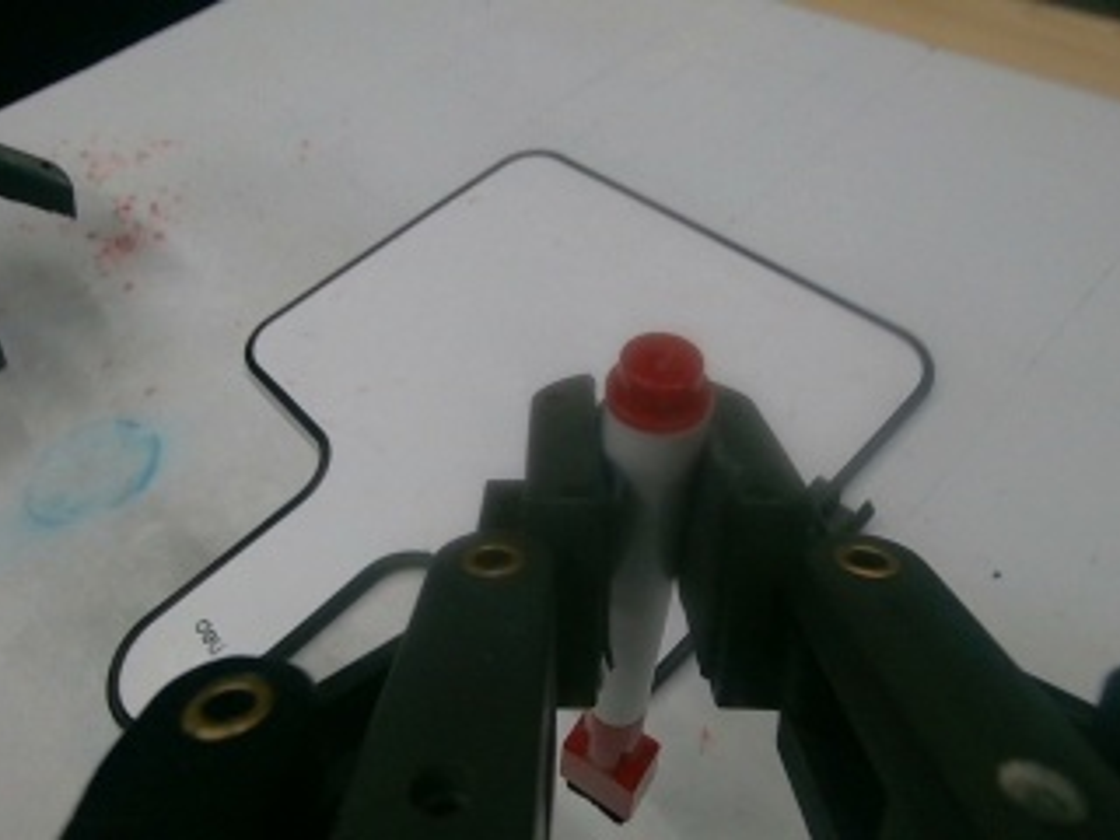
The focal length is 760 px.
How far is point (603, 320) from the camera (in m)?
0.28
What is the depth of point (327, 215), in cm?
33.9
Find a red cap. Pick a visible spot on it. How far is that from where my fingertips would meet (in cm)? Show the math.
Where the fingertips would meet: at (632, 463), depth ≈ 11.2 cm
Red cap: at (659, 393), depth ≈ 8.2 cm
Forward = object depth − fingertip depth = 8.2 − 11.2 = -3.0 cm
Right of the fingertips ≈ 0.1 cm
Down from the fingertips ≈ -0.9 cm
Straight-line distance = √(forward² + right² + down²) = √((-3.0)² + 0.1² + (-0.9)²) = 3.1 cm
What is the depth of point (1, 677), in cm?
22.6
